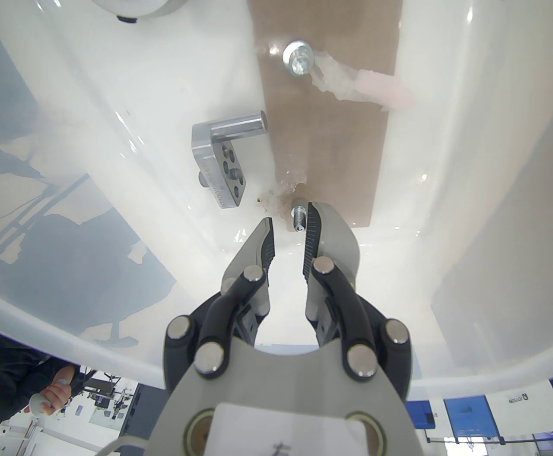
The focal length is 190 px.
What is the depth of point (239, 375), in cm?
5.5
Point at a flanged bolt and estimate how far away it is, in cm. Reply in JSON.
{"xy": [298, 58], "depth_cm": 8.7}
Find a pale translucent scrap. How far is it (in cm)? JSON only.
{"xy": [372, 88], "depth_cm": 9.6}
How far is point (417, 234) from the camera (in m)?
0.167
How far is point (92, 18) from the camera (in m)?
0.077
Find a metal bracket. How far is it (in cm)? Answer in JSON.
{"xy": [219, 172], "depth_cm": 9.9}
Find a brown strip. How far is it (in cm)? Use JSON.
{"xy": [332, 151], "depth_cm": 11.7}
